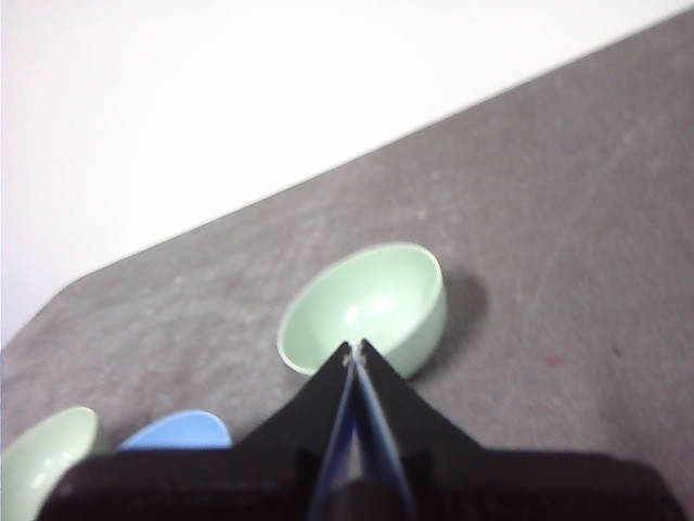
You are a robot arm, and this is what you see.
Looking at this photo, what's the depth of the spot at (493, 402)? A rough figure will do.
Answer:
0.31 meters or so.
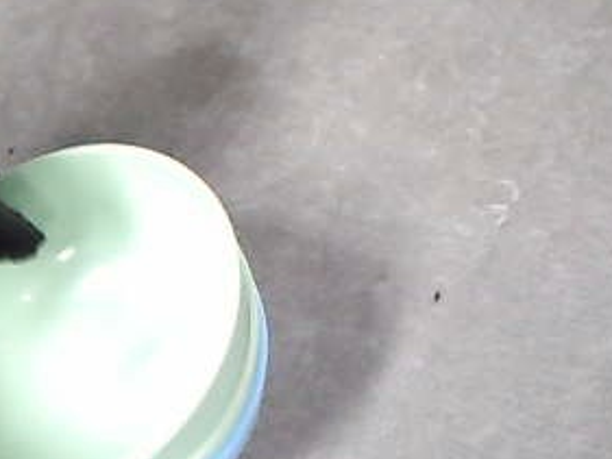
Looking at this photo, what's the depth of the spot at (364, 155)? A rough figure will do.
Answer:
0.45 meters or so.
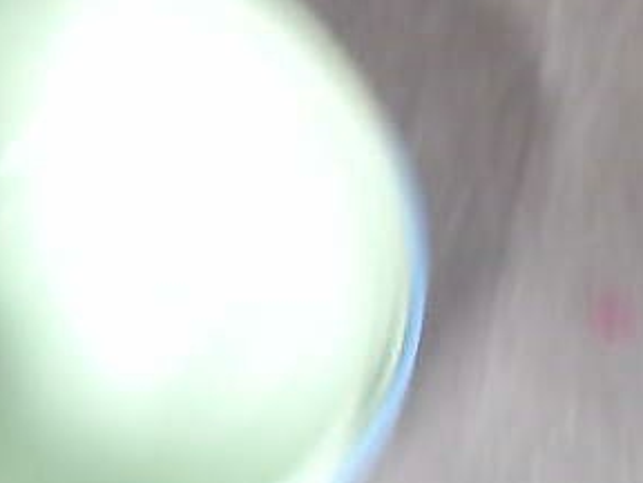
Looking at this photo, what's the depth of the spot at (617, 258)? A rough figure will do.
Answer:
0.26 meters or so.
